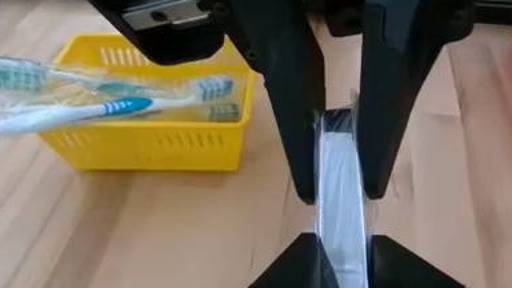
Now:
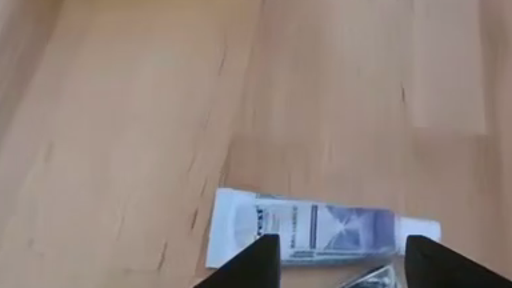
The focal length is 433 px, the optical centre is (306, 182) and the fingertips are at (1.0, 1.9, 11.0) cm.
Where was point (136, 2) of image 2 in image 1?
[180, 211]
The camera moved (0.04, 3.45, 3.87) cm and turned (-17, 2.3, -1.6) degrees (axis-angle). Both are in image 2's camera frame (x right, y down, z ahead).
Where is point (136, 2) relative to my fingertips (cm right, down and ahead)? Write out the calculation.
Match in image 1: (180, 211)
Lens distortion: small
Without the rotation = (180, 211) rotated by (17, -2.3, 1.6) degrees = (158, 76)
Disparity in y = 76 - 2 = 74 px
Pixels from centre = 76 - 182 = -106 px
Depth = (focal length · move down - pixels from centre · move ahead) / disparity = (433 · 3.45 - (-106) · 3.87) / 74 = (1493.85 - (-410.22)) / 74 = 1904.07 / 74 = 25.7 cm
Right of the camera ≈ -10.2 cm
Down from the camera ≈ -10.8 cm
From the fingertips = (right, down, depth) - fingertips = (-10.2, -10.8, 25.7) - (1.0, 1.9, 11.0) = (-11.2, -12.7, 14.7) cm
Between the fingers? no
